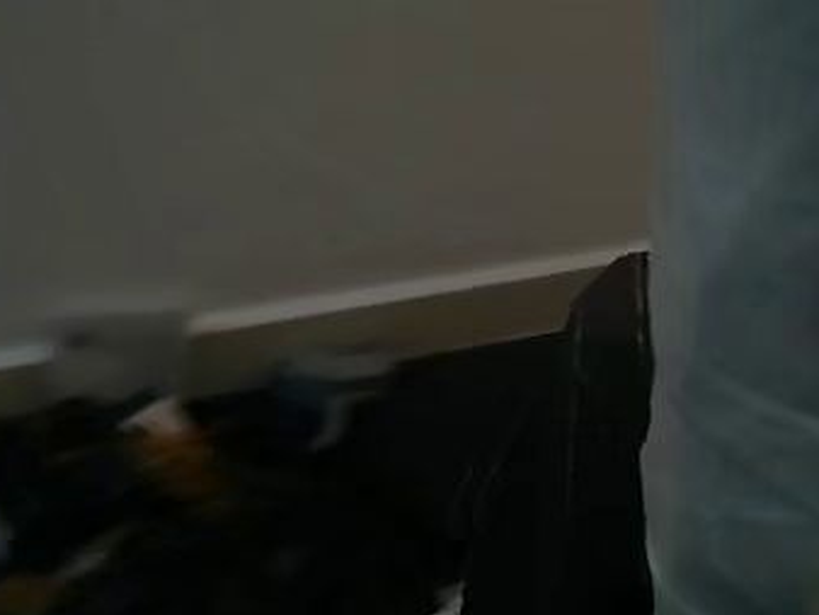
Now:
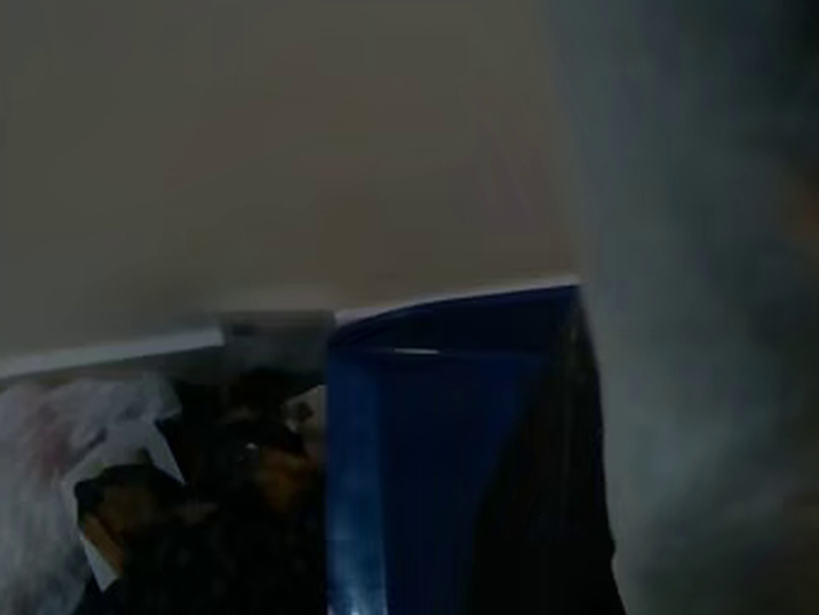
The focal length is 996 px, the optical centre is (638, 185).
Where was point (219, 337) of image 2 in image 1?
[45, 352]
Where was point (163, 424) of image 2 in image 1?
out of view
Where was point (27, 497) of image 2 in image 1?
out of view
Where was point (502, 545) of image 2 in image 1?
on the gripper
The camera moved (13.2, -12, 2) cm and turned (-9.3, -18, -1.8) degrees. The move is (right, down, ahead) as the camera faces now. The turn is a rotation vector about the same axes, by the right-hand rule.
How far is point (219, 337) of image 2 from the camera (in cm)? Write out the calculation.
Match in image 1: (45, 352)
Lens distortion: small
With the camera's turn undone = (45, 352) rotated by (9.3, 18, 1.8) degrees = (415, 166)
Disparity in x = 415 - 219 = 196 px
Pixels from centre = 415 - 638 = -223 px
Depth = (focal length * move right - pixels from centre * move ahead) / disparity = (996 * 13.2 - (-223) * 2) / 196 = (13147.2 - (-446)) / 196 = 13593.2 / 196 = 69.4 cm
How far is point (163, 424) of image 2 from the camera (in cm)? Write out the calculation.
Match in image 1: out of view, so can't triangulate
Depth by eye ≈ 71.1 cm
